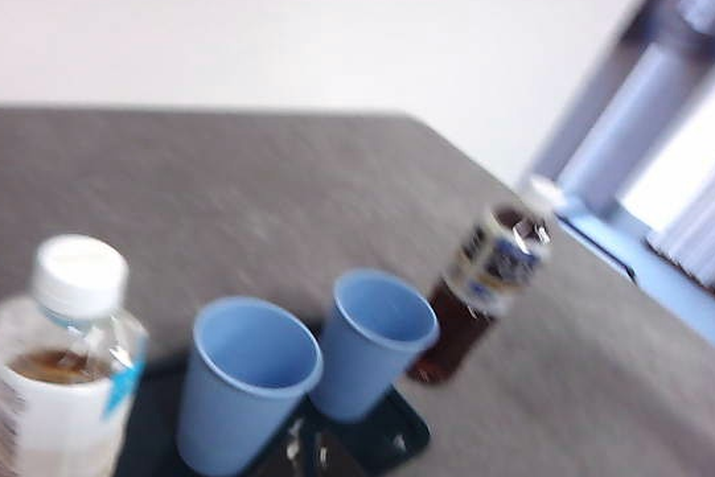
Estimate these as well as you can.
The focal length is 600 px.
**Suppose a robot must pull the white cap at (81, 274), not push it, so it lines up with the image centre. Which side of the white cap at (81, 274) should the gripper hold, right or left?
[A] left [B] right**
[B] right

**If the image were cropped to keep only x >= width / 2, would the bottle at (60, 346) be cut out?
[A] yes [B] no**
[A] yes

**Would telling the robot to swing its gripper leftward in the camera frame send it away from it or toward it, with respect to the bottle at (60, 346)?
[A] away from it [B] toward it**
[B] toward it

